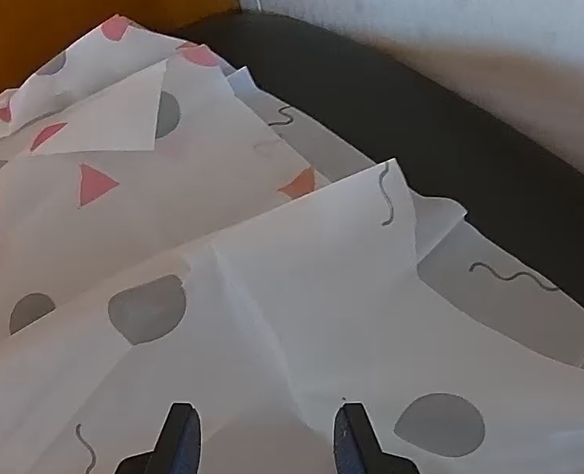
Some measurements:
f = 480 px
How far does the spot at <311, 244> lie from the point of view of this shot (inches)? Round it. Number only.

7

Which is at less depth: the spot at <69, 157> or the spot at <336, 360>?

spot at <336, 360>

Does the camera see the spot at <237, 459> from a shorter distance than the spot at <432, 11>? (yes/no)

Yes

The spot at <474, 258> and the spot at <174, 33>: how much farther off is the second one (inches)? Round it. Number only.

7

